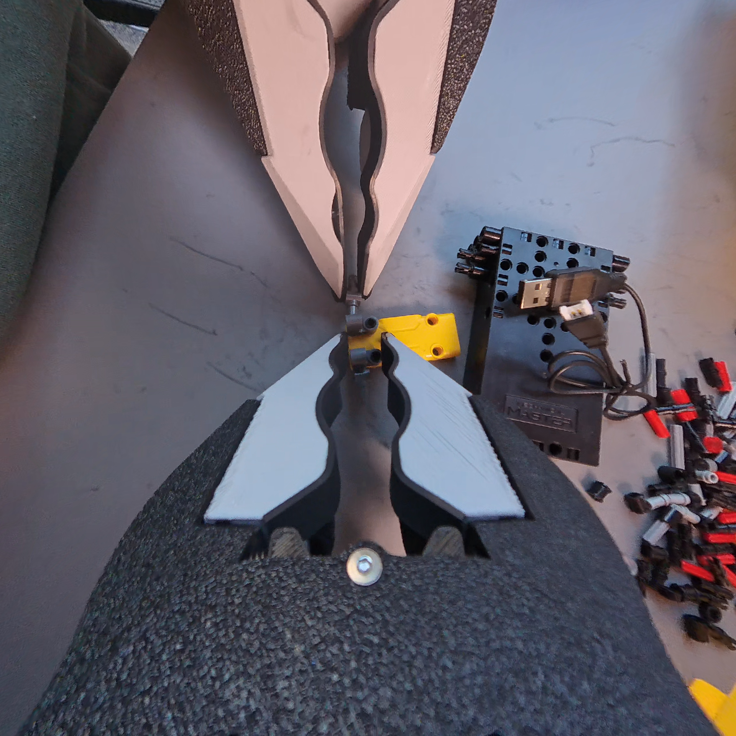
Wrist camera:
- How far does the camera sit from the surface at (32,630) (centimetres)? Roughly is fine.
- Estimated at 13 centimetres.
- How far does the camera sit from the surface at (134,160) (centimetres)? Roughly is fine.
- Estimated at 17 centimetres.
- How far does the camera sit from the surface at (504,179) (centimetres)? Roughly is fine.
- Estimated at 18 centimetres.
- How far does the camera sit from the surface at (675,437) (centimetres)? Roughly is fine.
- Estimated at 16 centimetres.
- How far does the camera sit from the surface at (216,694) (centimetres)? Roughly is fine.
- Estimated at 4 centimetres.
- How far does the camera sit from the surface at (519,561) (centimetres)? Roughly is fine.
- Estimated at 6 centimetres.
